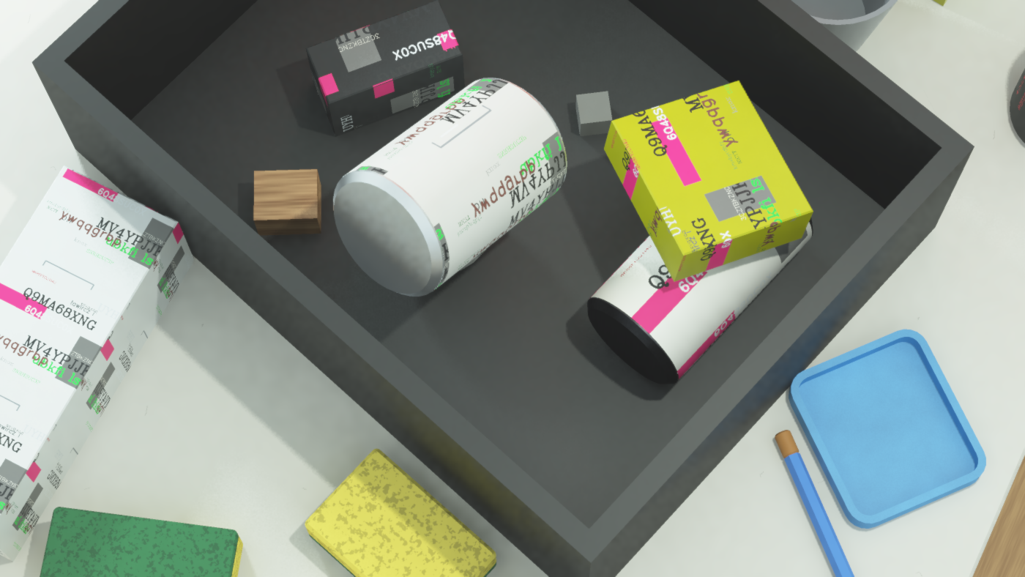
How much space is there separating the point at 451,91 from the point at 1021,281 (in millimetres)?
345

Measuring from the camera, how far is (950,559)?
47.83 inches

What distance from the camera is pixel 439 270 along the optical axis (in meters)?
1.120

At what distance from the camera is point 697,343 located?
1.203m

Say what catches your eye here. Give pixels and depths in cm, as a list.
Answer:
- block (593, 113): 128.0 cm
- box (707, 180): 117.5 cm

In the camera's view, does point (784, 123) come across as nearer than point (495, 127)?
No

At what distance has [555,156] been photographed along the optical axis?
3.824 ft

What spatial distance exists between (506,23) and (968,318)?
0.320 m

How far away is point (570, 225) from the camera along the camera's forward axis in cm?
127.7

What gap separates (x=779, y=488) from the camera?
122.9 cm

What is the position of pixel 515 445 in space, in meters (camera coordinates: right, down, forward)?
(0.001, 0.087, 1.235)

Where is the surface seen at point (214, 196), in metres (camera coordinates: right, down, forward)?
(-0.155, -0.048, 1.159)

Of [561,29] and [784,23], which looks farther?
[561,29]

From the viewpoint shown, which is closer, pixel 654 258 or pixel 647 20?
pixel 654 258

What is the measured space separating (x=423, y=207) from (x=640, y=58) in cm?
25.6

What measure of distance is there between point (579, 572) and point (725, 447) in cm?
12.2

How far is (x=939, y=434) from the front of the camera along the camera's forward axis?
4.051 feet

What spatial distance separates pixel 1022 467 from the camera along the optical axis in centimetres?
212.3
